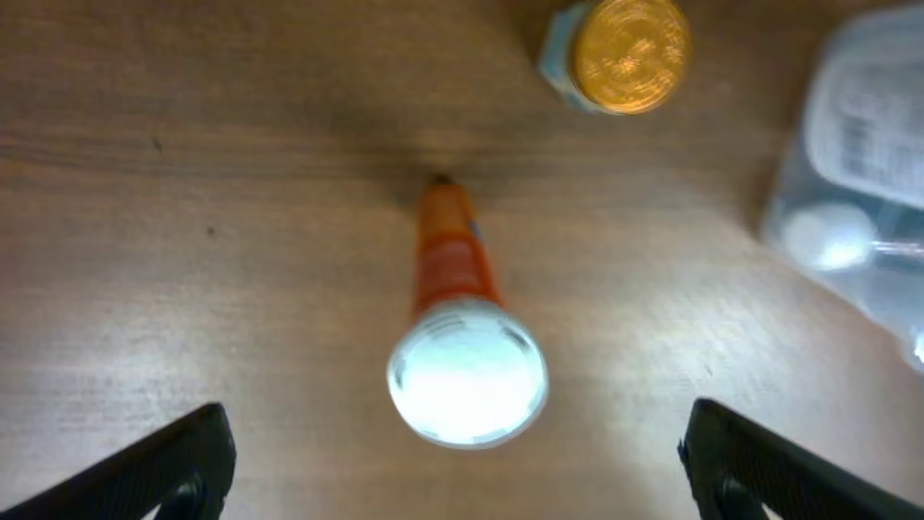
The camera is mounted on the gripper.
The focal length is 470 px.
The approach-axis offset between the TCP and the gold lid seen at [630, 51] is 10.5 cm.
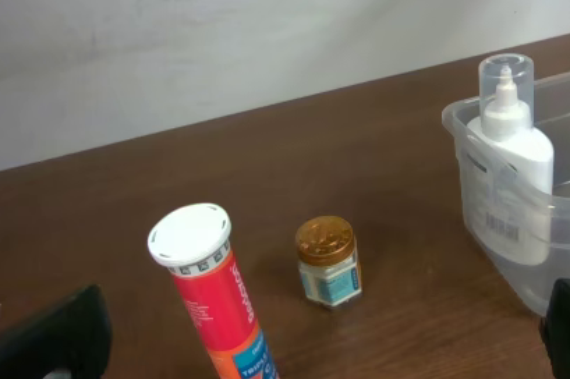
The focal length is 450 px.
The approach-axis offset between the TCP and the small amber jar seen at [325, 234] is 16.9 cm.
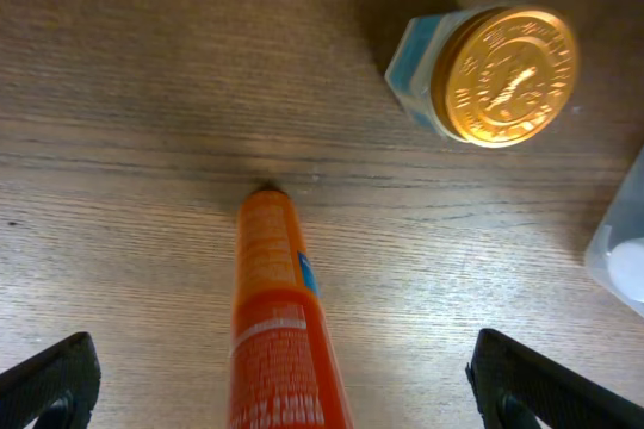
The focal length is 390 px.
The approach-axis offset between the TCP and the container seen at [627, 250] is 8.0 cm.
